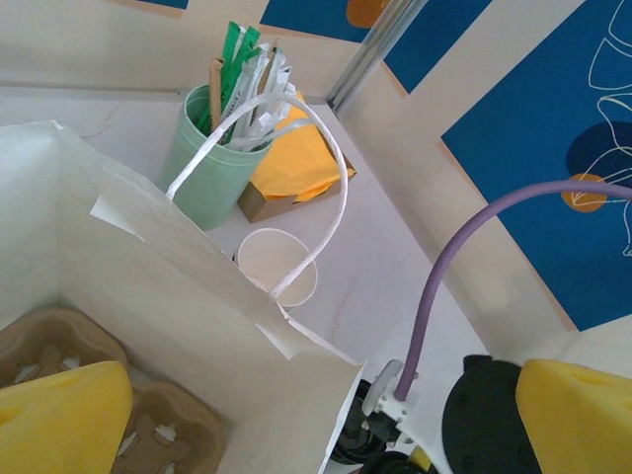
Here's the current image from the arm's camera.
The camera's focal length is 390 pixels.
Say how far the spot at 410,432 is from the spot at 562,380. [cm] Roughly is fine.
Roughly 19 centimeters.
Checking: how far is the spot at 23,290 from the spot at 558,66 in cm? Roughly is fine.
Roughly 73 centimeters.
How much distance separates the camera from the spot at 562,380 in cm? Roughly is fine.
Roughly 8 centimeters.
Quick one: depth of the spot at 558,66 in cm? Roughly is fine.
Roughly 59 centimeters.
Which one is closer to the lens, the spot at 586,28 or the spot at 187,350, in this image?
The spot at 187,350.
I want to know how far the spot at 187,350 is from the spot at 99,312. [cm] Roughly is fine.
Roughly 9 centimeters.
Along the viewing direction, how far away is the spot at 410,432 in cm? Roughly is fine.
Roughly 24 centimeters.
